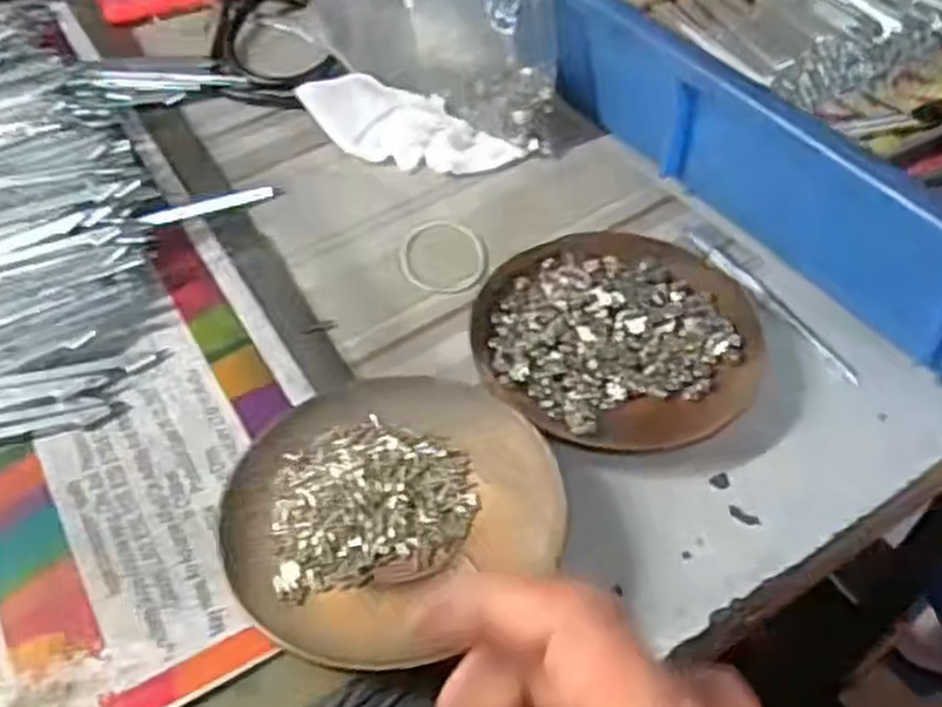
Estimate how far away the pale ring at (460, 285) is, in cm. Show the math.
Opposite edges: (398, 257), (488, 257)
Physical span across the line of sight ≈ 4.2 cm
Span in pixels = 488 − 398 = 90 px
Focal length ≈ 900 px
Depth = focal length × physical span / span in pixels = 900 × 4.2 / 90 = 42.0 cm
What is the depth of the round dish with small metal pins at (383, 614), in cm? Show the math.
Opposite edges: (217, 525), (569, 523)
Physical span across the line of sight ≈ 12.4 cm
Span in pixels = √((569 − 217)² + (525 − 523)²) = 352 px
Depth = focal length × physical span / span in pixels = 900 × 12.4 / 352 = 31.7 cm
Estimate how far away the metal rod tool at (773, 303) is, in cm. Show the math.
Opposite edges: (687, 227), (859, 377)
Physical span across the line of sight ≈ 10.1 cm
Span in pixels = √((859 − 687)² + (377 − 227)²) = 228 px
Depth = focal length × physical span / span in pixels = 900 × 10.1 / 228 = 39.9 cm
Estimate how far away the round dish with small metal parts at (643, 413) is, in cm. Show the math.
Opposite edges: (470, 342), (765, 342)
Physical span across the line of sight ≈ 12.2 cm
Span in pixels = 765 − 470 = 295 px
Depth = focal length × physical span / span in pixels = 900 × 12.2 / 295 = 37.2 cm
